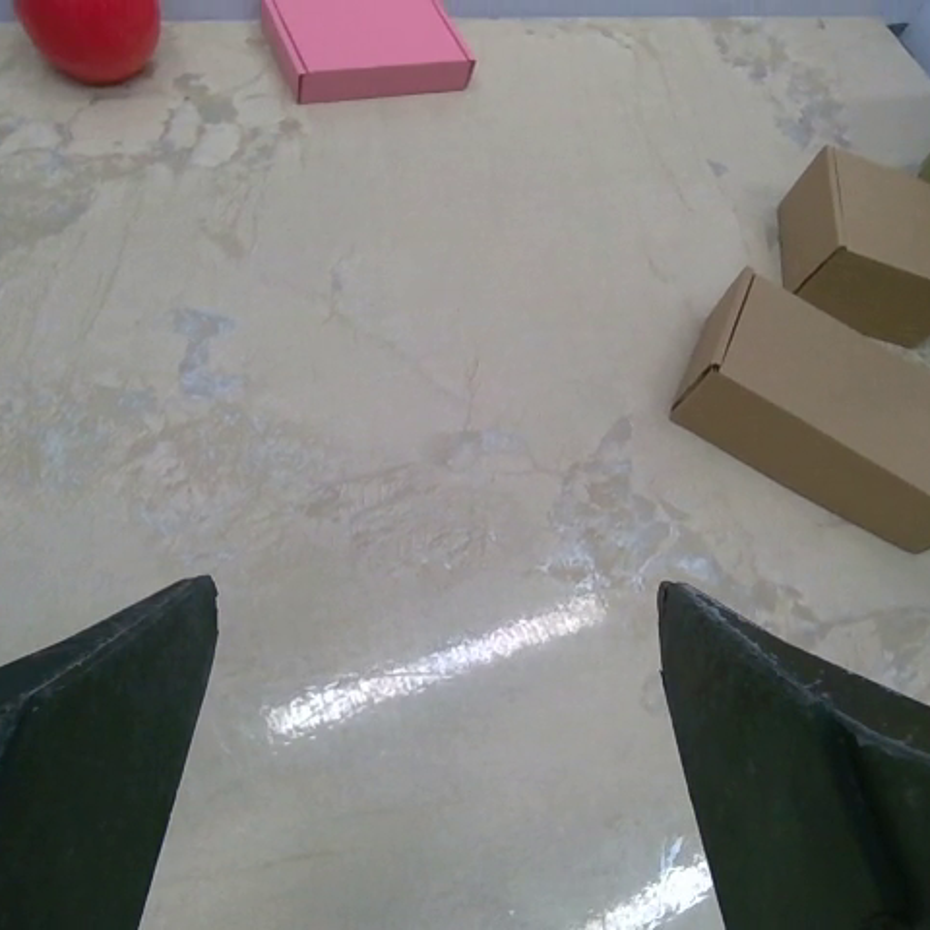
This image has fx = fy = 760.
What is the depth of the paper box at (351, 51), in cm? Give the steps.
Real span ~ 13.4 cm
Endpoints: (274, 51), (467, 51)
Span in the image = 467 - 274 = 193 px
Distance = focal length * real span / span in the image = 760 * 13.4 / 193 = 52.8 cm
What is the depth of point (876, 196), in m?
0.523
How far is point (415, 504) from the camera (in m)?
0.395
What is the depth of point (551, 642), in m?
0.382
